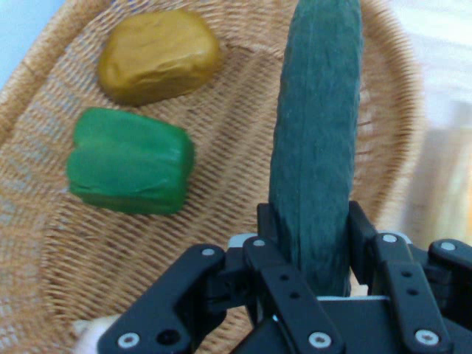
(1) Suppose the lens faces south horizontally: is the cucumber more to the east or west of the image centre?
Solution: West.
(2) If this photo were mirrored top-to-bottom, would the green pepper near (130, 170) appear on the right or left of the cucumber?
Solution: Left.
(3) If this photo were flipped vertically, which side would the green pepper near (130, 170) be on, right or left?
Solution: Left.
